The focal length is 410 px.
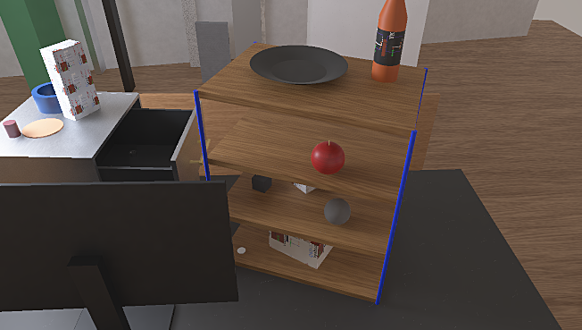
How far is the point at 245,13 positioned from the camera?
2292mm

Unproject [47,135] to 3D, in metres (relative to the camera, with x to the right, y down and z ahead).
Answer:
(-0.587, -0.072, 1.034)

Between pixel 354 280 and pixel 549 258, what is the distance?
1.554 meters

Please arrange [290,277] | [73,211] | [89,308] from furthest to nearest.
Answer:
1. [290,277]
2. [89,308]
3. [73,211]

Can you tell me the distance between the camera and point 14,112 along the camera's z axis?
1.128m

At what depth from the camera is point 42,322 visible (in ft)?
3.355

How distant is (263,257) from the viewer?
1156mm

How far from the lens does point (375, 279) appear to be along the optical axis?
1090 mm

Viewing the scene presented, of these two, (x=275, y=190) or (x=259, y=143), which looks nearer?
(x=259, y=143)

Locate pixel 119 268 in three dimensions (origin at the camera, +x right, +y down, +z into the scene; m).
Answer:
(-0.344, 0.209, 0.851)

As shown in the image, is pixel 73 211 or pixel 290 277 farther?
pixel 290 277

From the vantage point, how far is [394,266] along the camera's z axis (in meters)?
1.143

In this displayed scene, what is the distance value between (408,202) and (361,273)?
1.214 ft

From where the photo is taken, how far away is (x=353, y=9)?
2276 mm

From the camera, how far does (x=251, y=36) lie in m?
2.368

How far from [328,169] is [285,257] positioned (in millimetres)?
392

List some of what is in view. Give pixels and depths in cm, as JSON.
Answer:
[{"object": "box", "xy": [71, 79], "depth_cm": 104.9}, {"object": "plate", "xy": [298, 64], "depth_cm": 95.9}, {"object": "block", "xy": [261, 183], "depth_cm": 110.1}, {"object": "bottle", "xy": [391, 30], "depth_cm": 82.8}]

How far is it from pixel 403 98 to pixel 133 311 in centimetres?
81.6
